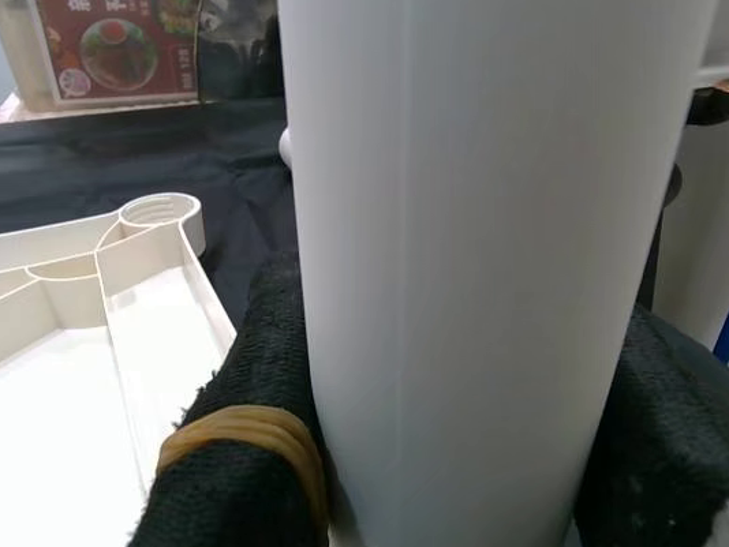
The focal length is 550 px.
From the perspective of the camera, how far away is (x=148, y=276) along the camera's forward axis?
337 millimetres

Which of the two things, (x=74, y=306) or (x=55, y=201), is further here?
(x=55, y=201)

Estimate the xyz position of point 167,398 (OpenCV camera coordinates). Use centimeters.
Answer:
(-9.1, 5.8, 25.9)

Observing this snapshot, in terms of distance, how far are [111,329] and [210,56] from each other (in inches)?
21.32

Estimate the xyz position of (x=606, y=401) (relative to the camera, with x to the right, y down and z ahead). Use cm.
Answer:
(2.8, 1.5, 6.3)

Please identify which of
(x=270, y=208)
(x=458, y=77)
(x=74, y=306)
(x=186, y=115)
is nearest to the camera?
(x=458, y=77)

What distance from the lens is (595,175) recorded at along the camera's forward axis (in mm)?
54

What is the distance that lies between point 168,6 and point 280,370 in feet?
2.484

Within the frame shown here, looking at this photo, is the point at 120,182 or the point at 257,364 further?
the point at 120,182

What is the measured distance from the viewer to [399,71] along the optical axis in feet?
0.166

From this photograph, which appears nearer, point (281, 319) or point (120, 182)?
point (281, 319)

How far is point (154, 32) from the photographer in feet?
2.299

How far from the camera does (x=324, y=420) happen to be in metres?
0.061

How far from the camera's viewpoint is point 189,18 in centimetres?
70.3

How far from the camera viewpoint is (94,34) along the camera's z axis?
2.252 ft

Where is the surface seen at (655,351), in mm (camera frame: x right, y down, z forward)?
(35, 9, 65)

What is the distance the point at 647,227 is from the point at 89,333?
0.306m

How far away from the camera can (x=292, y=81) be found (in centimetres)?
6.2

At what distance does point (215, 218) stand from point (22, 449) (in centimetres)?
22.5

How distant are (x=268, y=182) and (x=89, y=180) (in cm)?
16.3

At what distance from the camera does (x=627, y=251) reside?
0.196ft

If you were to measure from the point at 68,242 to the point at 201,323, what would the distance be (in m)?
0.107

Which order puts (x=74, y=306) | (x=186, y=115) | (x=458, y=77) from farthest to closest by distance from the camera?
(x=186, y=115) → (x=74, y=306) → (x=458, y=77)
